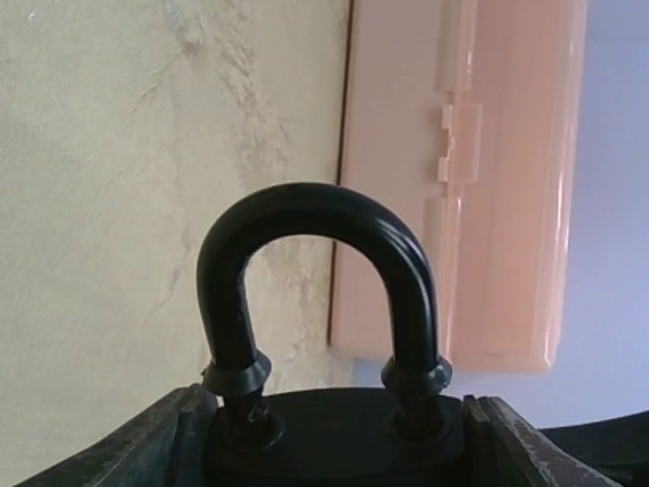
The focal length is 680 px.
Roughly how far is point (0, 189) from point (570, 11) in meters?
0.510

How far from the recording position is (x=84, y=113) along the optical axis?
29.2cm

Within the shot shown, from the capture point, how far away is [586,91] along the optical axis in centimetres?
86.0

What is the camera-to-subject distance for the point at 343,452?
12.6cm

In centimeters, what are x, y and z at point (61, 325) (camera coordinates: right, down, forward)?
(-10.7, 3.4, 28.4)

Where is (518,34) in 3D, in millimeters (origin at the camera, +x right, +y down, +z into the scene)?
(171, -184, 602)

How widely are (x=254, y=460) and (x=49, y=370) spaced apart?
0.588 feet

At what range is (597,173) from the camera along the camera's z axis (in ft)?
2.705

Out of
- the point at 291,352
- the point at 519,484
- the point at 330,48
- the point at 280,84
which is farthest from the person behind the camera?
the point at 330,48

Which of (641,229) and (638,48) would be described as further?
(638,48)

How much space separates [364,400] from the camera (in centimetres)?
13.8

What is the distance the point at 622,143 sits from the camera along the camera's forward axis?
2.718ft

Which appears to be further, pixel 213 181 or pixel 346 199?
pixel 213 181

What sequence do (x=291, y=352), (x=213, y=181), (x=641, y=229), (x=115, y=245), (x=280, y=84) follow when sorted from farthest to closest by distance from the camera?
(x=641, y=229) → (x=291, y=352) → (x=280, y=84) → (x=213, y=181) → (x=115, y=245)

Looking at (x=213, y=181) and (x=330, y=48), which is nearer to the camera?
(x=213, y=181)

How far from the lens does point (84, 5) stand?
0.289 meters

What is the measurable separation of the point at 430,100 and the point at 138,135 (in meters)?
0.345

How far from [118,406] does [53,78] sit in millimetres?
149

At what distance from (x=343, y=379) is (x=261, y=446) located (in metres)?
0.610

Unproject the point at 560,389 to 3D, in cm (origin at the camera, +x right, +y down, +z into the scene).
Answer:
(27.3, 16.8, 76.0)

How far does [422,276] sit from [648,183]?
79.1 centimetres

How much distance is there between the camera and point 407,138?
62.1cm

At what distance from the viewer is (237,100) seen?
435 mm
